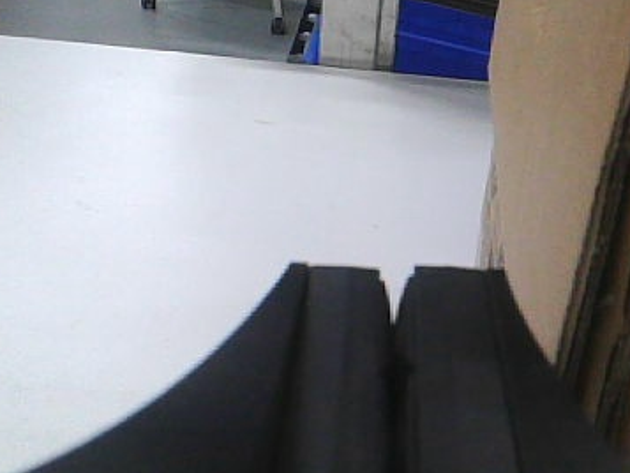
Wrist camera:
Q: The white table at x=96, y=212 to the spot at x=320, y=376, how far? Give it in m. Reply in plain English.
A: Around 0.455 m, point to point.
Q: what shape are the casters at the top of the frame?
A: Round, like small wheels
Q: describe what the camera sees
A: Two dark gripper fingers are over a mostly bare white surface, with a brown cardboard-like panel on the right and some blue items and caster wheels in the background.
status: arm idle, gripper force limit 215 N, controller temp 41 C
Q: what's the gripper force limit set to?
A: 215 N
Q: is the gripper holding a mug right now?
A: No, it's not holding one.
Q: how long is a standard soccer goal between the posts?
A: A standard soccer goal is 7.32 m wide between the posts.
